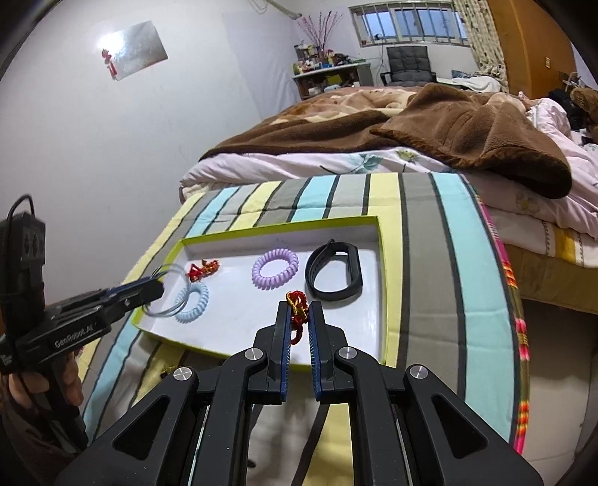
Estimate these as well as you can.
Quick one: depth of point (408, 361)? In inches, please. Leave out the unit.
Answer:
5.8
Quick one: depth of point (437, 206)? In inches, please. Leave out the unit.
Answer:
9.9
Quick one: depth of point (129, 346)? In inches, please. Leave out the unit.
Answer:
9.2
Quick one: depth of point (424, 190)? In inches, please. Leave out the unit.
Answer:
11.1
Quick one: depth of point (433, 321)? In inches, please. Leave out the unit.
Answer:
6.3
